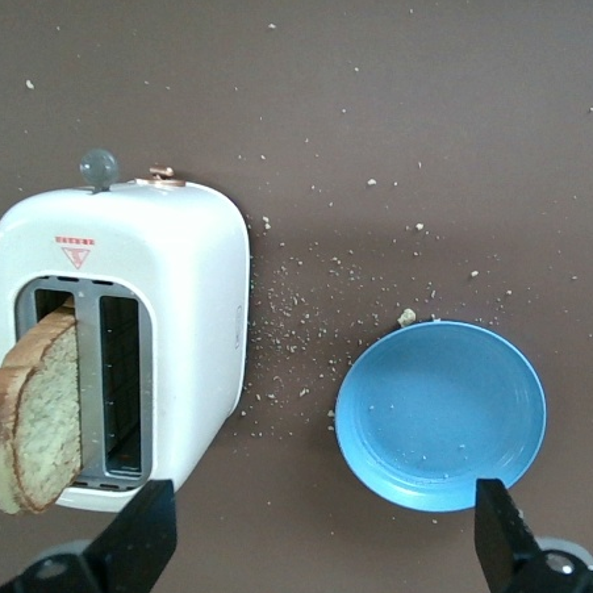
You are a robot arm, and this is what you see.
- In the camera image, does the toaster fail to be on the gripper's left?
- No.
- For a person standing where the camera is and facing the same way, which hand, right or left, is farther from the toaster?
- Right.
